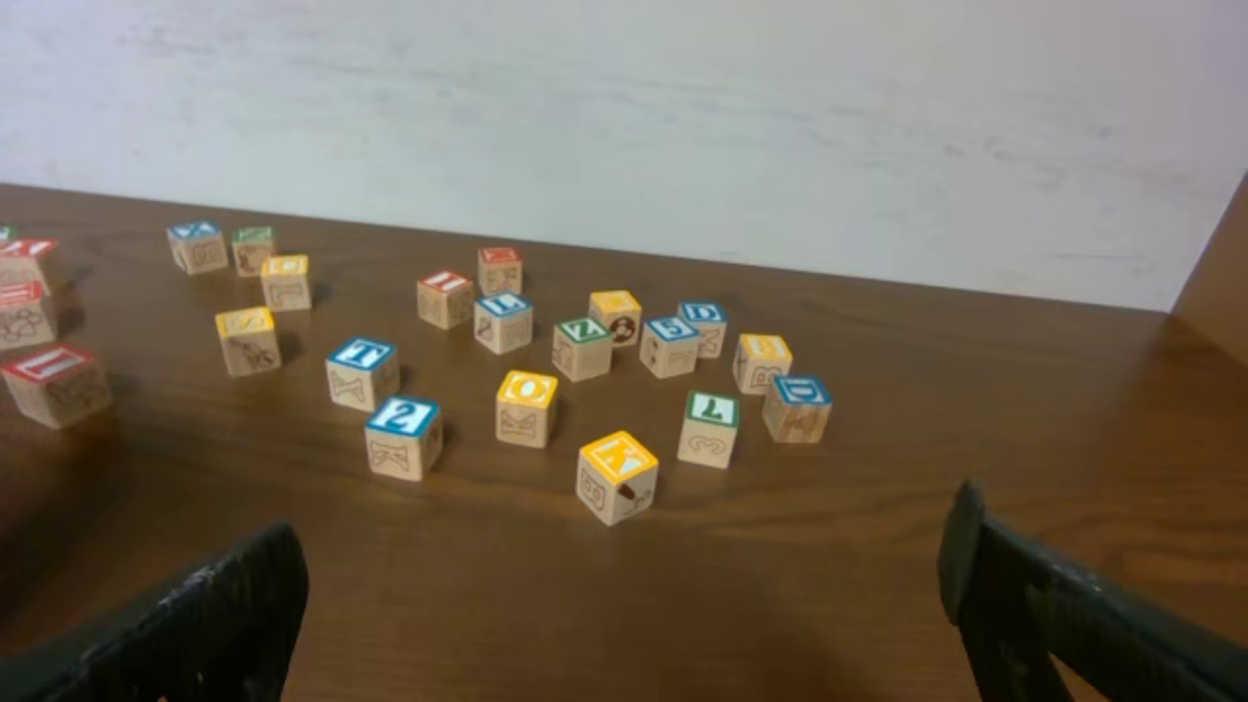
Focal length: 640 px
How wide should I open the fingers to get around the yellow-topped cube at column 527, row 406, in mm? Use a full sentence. The true width of the yellow-topped cube at column 527, row 406 is 34 millimeters.
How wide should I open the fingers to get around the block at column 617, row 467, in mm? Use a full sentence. The true width of the block at column 617, row 467 is 44 millimeters.
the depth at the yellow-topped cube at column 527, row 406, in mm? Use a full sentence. From the lens, the yellow-topped cube at column 527, row 406 is about 350 millimeters away.
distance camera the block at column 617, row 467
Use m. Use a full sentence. The estimated depth of the block at column 617, row 467 from the camera is 0.312 meters.
